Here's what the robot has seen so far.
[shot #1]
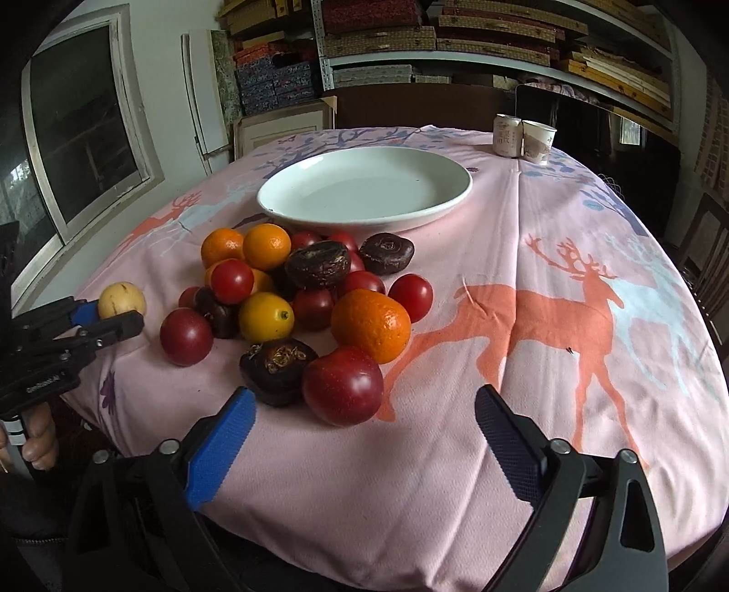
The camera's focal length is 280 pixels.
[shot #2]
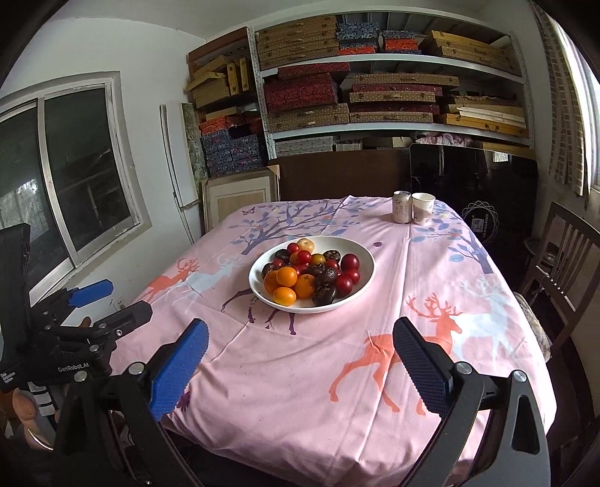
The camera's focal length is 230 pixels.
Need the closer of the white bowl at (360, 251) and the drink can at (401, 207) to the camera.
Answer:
white bowl
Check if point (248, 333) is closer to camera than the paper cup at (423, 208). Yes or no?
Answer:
Yes
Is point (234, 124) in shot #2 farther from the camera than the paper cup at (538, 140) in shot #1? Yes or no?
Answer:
Yes
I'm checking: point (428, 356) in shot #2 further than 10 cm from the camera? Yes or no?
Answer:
No
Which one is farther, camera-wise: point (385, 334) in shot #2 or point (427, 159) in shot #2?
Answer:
point (427, 159) in shot #2
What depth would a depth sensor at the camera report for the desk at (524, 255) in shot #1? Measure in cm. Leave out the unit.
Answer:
22.7
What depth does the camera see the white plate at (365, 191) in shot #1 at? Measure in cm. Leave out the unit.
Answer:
33.5
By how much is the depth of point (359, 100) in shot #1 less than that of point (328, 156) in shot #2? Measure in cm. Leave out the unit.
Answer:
28.4
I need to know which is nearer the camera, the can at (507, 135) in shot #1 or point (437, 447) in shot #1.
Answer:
point (437, 447) in shot #1
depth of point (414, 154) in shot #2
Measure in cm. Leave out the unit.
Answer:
113.3
